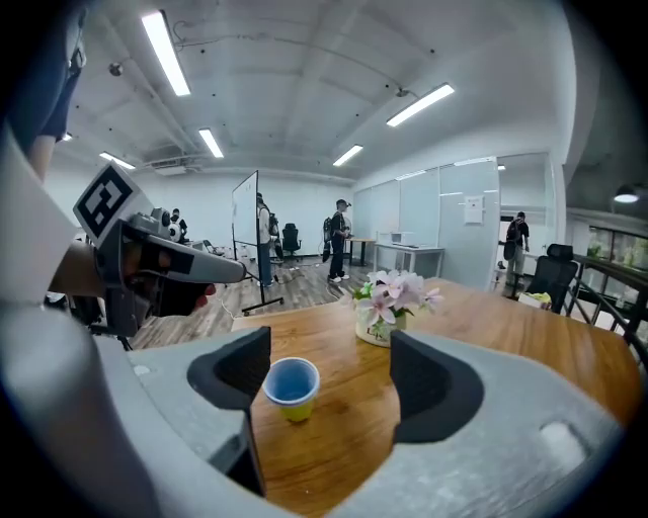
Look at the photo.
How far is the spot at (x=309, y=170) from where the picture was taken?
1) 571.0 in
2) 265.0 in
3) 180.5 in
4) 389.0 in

3

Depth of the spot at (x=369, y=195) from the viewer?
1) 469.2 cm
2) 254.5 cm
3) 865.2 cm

1

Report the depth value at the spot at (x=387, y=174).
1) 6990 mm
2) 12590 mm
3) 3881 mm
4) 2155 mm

3

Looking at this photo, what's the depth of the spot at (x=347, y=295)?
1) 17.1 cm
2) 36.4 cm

2

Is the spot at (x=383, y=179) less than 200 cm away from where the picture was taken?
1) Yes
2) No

2

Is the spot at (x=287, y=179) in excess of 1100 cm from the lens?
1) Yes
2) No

2

